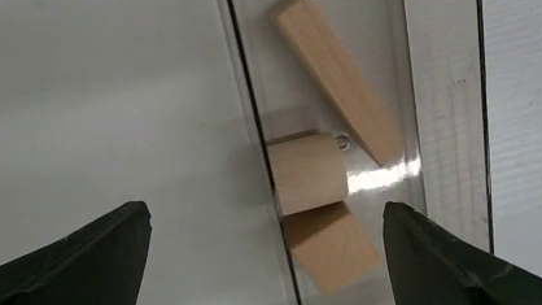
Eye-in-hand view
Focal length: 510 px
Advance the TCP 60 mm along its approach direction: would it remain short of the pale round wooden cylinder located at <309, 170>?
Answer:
No.
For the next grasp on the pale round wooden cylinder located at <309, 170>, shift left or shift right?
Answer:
right
